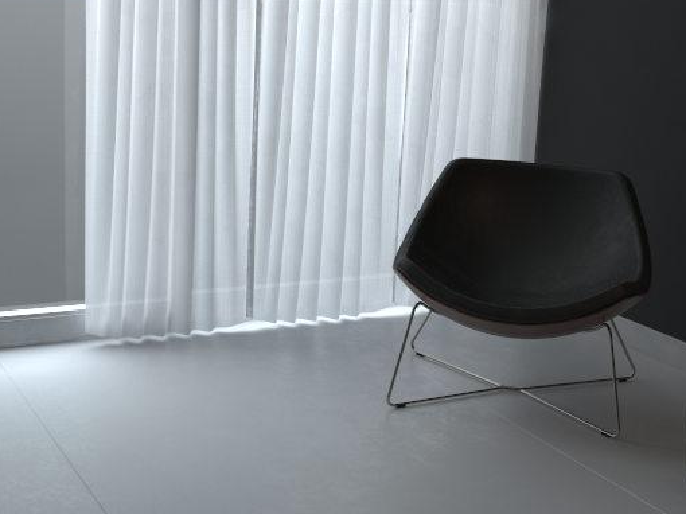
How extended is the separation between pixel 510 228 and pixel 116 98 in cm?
138

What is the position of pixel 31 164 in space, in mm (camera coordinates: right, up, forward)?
(-1047, 310, 3950)

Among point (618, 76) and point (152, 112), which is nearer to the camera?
point (152, 112)

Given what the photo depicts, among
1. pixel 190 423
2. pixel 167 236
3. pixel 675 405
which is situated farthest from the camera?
pixel 167 236

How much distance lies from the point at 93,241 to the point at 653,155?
1965 millimetres

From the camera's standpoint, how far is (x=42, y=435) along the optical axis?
130 inches

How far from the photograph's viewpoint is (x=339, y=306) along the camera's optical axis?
4.48m

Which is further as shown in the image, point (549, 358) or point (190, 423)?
point (549, 358)

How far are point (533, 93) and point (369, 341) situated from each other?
122cm

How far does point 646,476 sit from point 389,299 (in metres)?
1.56

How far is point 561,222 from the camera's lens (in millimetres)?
4003

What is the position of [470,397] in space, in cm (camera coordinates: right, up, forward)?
(40, -44, 377)

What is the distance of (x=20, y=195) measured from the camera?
3.96 meters

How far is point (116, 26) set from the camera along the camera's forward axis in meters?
3.80

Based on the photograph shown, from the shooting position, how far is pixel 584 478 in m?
3.22

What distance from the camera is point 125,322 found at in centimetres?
414

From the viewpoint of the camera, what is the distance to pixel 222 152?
414cm

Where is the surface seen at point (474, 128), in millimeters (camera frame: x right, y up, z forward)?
(509, 501, 4640)

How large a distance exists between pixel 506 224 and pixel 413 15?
89cm

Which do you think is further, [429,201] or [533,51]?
[533,51]

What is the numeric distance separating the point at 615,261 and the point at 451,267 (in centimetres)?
52

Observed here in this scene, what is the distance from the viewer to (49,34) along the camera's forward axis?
12.7ft

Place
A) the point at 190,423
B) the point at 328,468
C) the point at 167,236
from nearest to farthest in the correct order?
the point at 328,468, the point at 190,423, the point at 167,236
